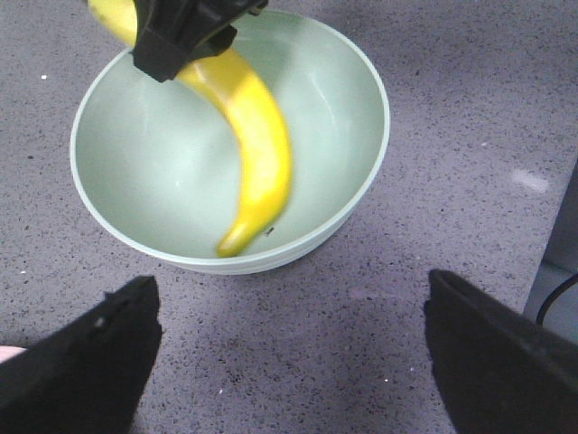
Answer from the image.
Suppose a sheet of paper hides the photo's right half. Would most of the bowl @ (135, 171) be hidden? no
Which side of the bowl @ (135, 171) would you tap to send it toward the middle of the picture, left or right? left
